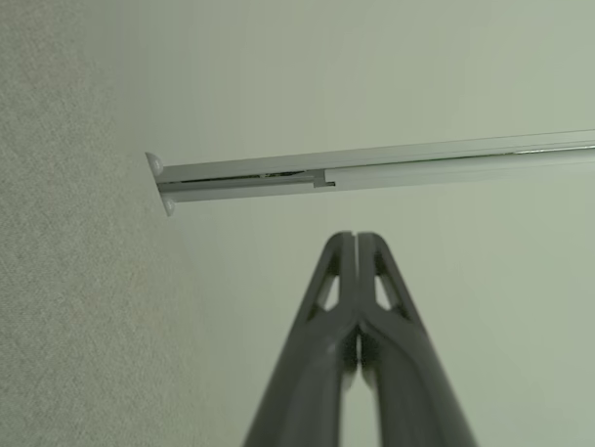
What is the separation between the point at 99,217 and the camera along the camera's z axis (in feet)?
1.030

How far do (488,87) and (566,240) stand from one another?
0.349 meters

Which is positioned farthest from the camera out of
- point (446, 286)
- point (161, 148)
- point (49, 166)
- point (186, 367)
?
point (446, 286)

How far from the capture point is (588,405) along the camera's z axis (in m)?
1.072

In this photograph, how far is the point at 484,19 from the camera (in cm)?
63.6

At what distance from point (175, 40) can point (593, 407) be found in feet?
3.942

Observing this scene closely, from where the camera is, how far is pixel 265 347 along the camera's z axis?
96.6 cm

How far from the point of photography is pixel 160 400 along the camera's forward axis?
37.2 cm

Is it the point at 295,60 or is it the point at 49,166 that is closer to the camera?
the point at 49,166

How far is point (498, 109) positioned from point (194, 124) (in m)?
0.464

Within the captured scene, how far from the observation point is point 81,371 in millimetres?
274

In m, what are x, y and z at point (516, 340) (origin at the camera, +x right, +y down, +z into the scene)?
(0.465, 0.251, 0.961)

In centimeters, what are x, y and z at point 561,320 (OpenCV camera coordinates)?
(55.1, 20.4, 93.1)

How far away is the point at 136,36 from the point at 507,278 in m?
0.745

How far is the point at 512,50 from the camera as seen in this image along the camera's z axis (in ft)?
2.157

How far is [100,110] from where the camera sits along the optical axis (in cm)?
33.5

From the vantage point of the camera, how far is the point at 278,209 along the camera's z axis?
2.635 feet

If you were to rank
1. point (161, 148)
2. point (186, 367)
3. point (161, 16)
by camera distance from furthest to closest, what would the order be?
point (161, 148), point (161, 16), point (186, 367)

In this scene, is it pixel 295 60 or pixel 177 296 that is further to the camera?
pixel 295 60

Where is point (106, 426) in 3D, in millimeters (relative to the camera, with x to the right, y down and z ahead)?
(-109, 118, 294)

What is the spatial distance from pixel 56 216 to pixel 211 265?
1.974ft

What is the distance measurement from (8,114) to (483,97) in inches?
25.01
